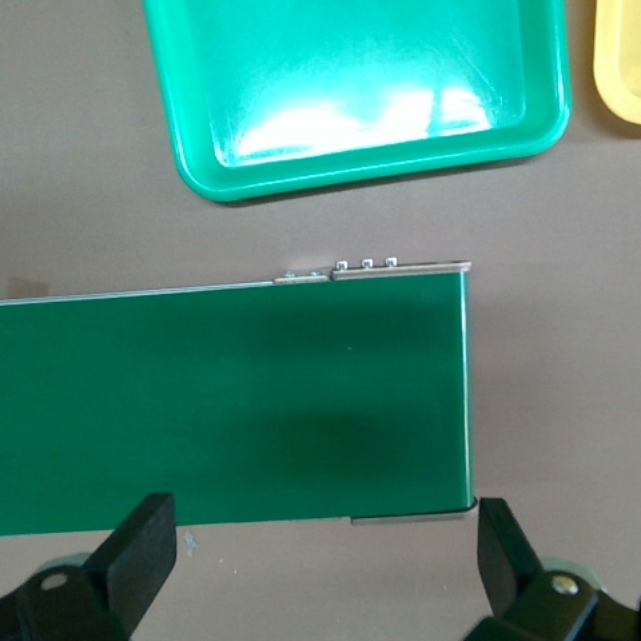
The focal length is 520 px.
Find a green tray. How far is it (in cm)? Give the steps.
Pixel: (291, 94)
Opposite edges: (164, 100), (569, 100)
Apparent span = 569 - 164 = 405 px
True span: about 25.3 cm
Depth = focal length * true span / apparent span = 520 * 25.3 / 405 = 32.5 cm
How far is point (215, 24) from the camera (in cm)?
33.5
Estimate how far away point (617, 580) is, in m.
0.412
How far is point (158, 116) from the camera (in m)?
0.346
